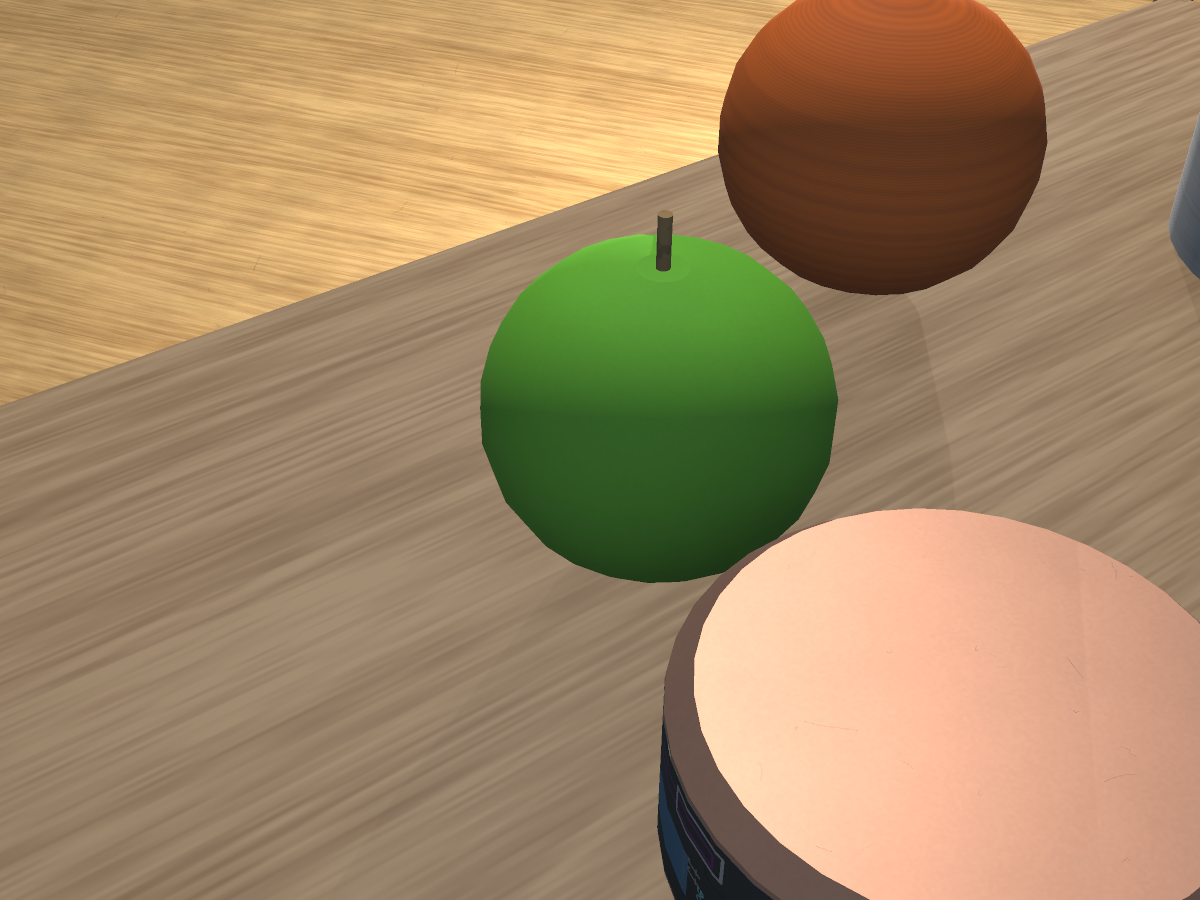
I'd like to know how much farther pixel (499, 631) is than pixel (918, 765) from where the camera is. (Unit: centimetres)
Approx. 6.7 cm.
Which has more distance from the camera: pixel (1199, 810) or pixel (1108, 373)?
Pixel (1108, 373).
How far away does pixel (33, 235) sit from the point where this was shot (centimetres)?
Approx. 102.5 cm.
